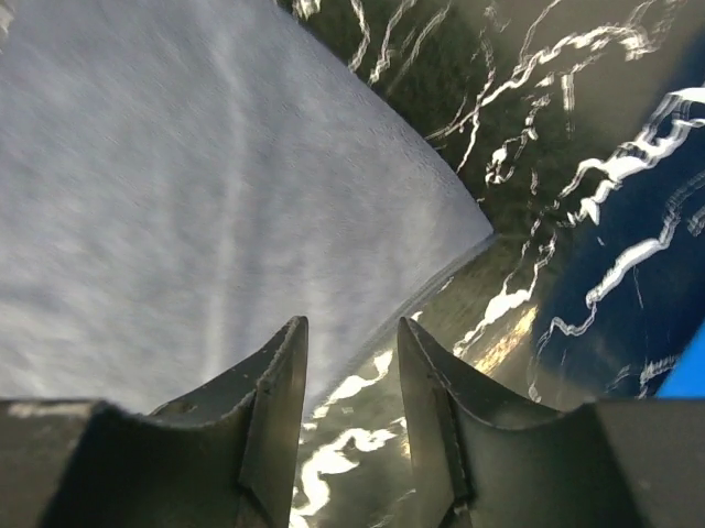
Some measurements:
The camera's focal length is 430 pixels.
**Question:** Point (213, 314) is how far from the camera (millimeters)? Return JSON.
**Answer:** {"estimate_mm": 279}

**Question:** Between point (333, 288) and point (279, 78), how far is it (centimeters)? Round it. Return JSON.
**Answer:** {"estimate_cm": 12}

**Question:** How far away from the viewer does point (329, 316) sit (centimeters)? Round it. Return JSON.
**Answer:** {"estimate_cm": 27}

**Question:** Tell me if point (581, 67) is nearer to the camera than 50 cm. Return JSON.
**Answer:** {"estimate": true}

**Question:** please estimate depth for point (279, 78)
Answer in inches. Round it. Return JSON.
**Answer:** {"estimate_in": 9}

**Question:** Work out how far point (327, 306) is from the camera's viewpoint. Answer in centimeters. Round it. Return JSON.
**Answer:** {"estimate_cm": 27}

